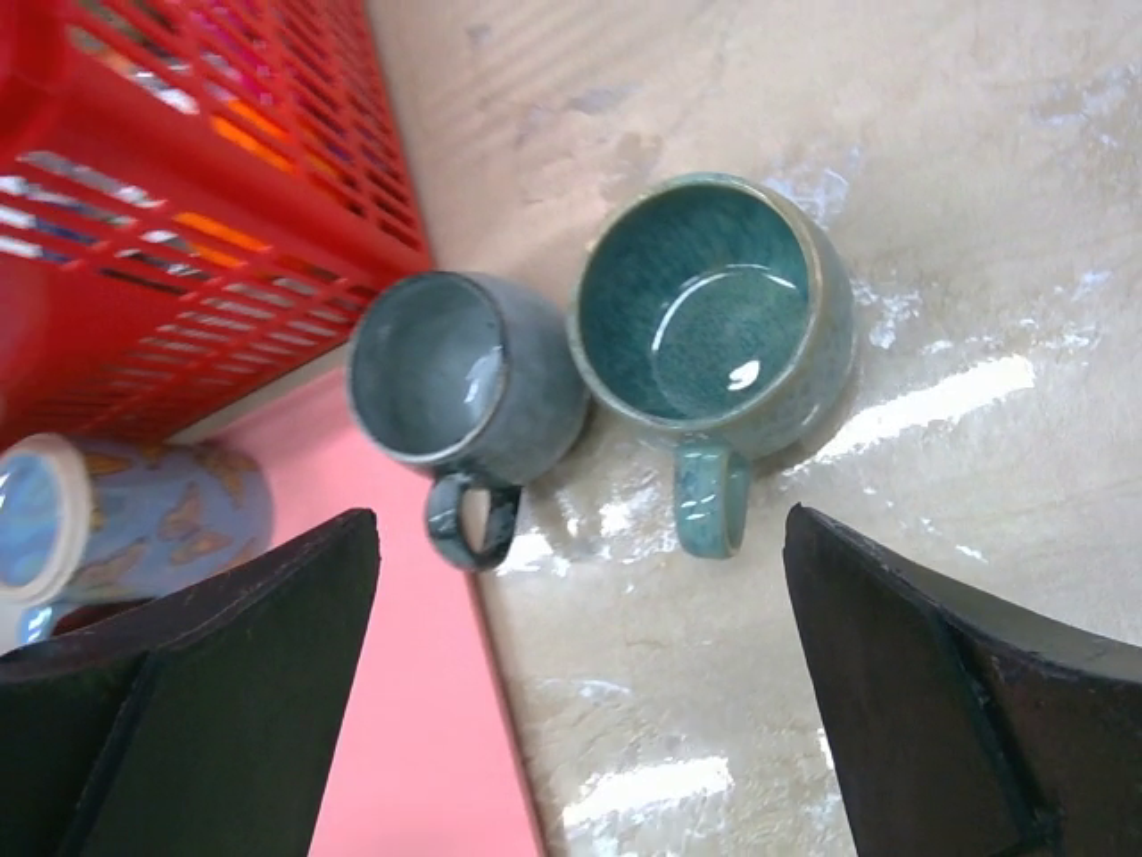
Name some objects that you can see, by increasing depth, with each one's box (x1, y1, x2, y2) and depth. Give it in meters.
red plastic basket: [0, 0, 432, 445], 0.238 m
green ceramic mug: [569, 173, 855, 559], 0.316 m
blue patterned mug: [0, 434, 273, 616], 0.317 m
gray ceramic mug: [348, 271, 589, 570], 0.356 m
pink board: [223, 371, 542, 857], 0.359 m

